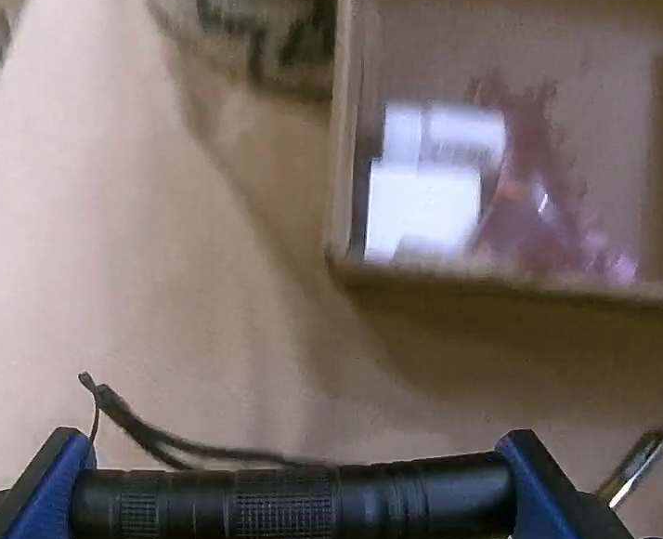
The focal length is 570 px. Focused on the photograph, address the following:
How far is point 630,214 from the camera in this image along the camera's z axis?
22.6 centimetres

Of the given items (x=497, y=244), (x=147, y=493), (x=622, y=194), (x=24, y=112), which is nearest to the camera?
(x=147, y=493)

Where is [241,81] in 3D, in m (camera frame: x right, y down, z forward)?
(-0.041, -0.088, 0.256)

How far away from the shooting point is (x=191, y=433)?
0.196m

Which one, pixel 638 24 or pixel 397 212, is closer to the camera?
pixel 397 212

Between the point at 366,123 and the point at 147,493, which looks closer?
the point at 147,493

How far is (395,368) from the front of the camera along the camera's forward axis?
0.675 feet

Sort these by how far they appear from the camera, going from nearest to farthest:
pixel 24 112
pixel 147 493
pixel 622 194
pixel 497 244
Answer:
pixel 147 493 → pixel 497 244 → pixel 622 194 → pixel 24 112

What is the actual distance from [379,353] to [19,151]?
19.9 cm

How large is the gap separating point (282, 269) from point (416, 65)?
0.355 ft

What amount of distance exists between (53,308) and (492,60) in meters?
0.218

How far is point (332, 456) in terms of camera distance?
0.633 ft

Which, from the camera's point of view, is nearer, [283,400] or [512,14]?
[283,400]

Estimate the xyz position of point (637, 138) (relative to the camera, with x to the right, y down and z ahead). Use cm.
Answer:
(14.1, -6.0, 23.2)

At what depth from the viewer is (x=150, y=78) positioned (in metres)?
0.257

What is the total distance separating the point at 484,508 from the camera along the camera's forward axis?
98 millimetres

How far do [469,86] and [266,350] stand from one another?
142 millimetres

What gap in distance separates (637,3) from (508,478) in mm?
257

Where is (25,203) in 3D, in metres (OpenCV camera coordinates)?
(-0.140, -0.031, 0.236)

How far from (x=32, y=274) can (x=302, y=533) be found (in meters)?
0.181

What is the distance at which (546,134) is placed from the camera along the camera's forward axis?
233mm

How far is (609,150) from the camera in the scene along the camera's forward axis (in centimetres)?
23.2

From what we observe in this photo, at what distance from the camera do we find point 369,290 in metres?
0.217
